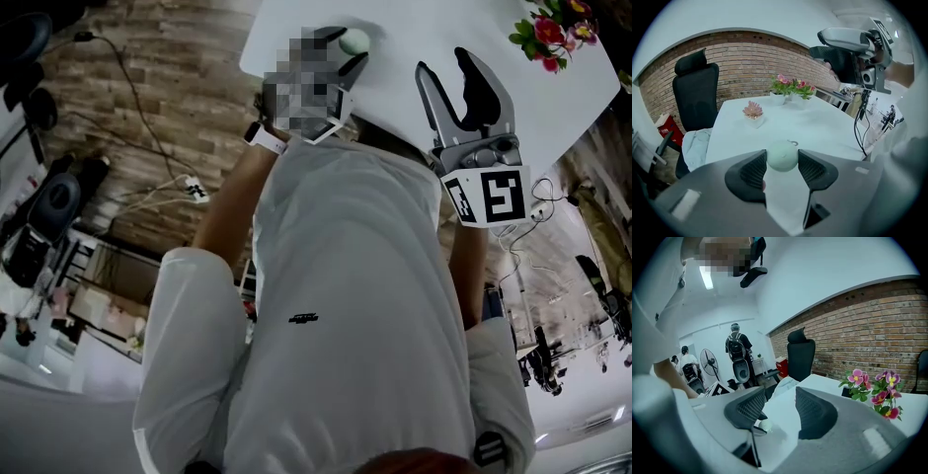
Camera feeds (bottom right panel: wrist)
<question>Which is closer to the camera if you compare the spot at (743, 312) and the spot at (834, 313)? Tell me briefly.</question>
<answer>That's the spot at (834, 313).</answer>
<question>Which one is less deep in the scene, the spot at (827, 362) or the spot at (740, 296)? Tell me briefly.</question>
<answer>Pretty sure it's the spot at (827, 362).</answer>
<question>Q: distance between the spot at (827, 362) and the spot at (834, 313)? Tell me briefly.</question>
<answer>That's roughly 0.69 meters.</answer>
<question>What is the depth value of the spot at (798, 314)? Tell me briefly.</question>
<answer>Roughly 1.03 meters.</answer>
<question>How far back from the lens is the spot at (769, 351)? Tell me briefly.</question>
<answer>Estimated at 2.53 meters.</answer>
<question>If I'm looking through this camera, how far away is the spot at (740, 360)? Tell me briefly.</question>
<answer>Approximately 1.31 meters.</answer>
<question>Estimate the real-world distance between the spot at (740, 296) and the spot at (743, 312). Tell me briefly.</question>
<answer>roughly 0.74 meters</answer>
